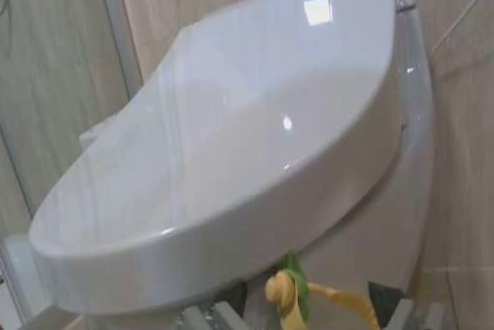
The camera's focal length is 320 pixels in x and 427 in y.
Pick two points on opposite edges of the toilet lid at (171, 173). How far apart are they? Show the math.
Physical span ≈ 32.0 cm
Edge pixels: (30, 242), (391, 67)
Span in pixels = sqrt((391 - 30)^2 + (242 - 67)^2) = 401 px
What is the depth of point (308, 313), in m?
0.23
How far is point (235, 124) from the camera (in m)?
0.31
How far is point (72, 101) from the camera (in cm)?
87.2
